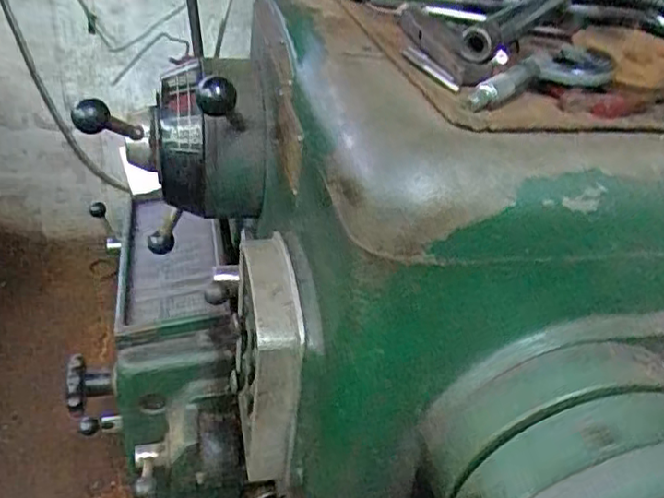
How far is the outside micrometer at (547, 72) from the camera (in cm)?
43.5
